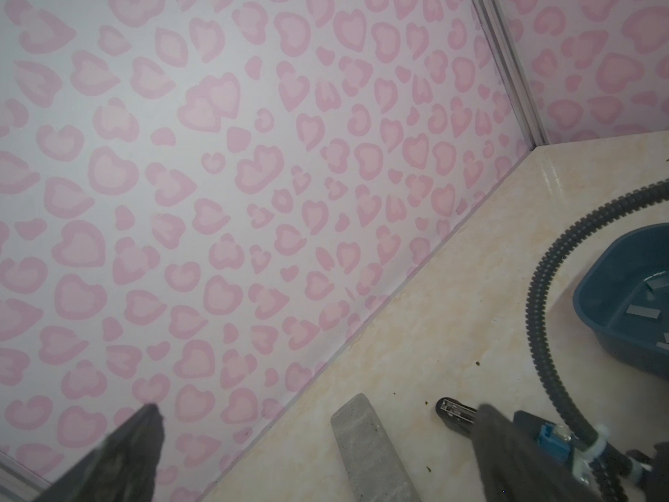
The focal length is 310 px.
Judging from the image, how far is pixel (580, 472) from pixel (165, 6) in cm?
72.3 cm.

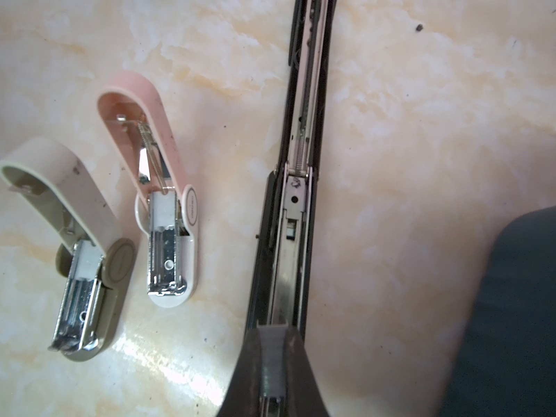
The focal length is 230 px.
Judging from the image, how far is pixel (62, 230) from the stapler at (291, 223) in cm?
11.5 cm.

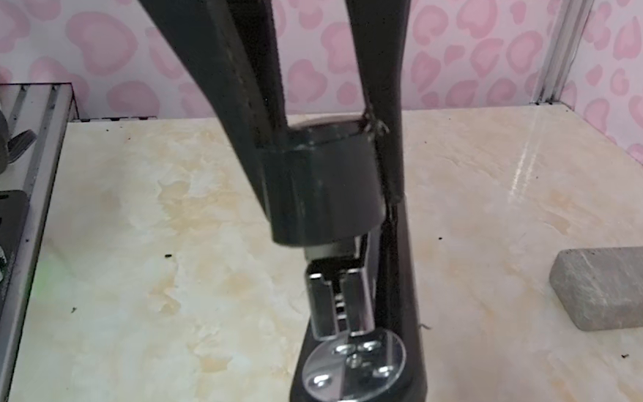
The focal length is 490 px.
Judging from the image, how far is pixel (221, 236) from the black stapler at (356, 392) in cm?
35.8 cm.

